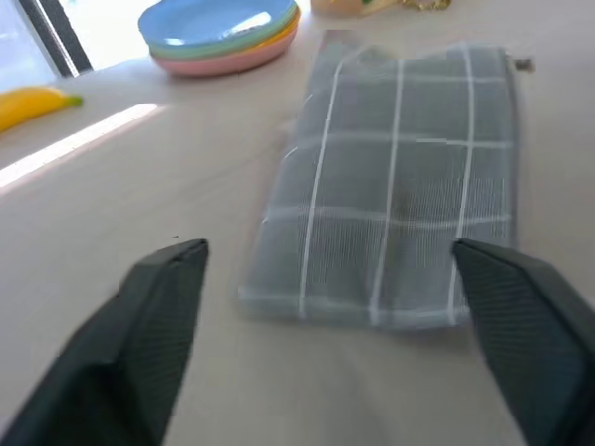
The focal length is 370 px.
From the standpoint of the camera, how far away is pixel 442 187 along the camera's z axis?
0.541ft

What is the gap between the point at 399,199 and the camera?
16.5 cm

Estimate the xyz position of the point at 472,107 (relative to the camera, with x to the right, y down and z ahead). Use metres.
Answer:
(0.088, -0.060, 0.184)

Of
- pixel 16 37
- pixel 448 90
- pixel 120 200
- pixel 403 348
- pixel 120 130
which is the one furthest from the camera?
pixel 16 37

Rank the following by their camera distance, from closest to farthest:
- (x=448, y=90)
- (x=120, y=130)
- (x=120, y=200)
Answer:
1. (x=448, y=90)
2. (x=120, y=200)
3. (x=120, y=130)

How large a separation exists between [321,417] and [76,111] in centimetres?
44.2

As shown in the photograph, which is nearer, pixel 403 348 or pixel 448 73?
pixel 403 348

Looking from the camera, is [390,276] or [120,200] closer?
[390,276]

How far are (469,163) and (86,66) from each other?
889 mm

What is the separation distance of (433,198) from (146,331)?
13.6 centimetres

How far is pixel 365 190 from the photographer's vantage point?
16.8cm

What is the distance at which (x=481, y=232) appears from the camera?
0.499 ft

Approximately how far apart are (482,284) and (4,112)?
477 millimetres

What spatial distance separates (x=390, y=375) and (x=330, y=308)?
36 millimetres

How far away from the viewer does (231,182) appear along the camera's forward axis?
0.854 feet

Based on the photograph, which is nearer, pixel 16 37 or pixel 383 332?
pixel 383 332

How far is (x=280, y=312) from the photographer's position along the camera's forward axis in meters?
0.17

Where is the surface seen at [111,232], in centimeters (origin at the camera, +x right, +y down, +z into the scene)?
(-12.4, 0.5, 24.0)

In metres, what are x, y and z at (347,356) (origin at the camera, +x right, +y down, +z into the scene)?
(0.020, 0.053, 0.147)

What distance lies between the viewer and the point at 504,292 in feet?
0.25

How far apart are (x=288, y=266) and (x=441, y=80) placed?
131 mm

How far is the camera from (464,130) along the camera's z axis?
0.579 feet

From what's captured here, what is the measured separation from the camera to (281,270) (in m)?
0.17
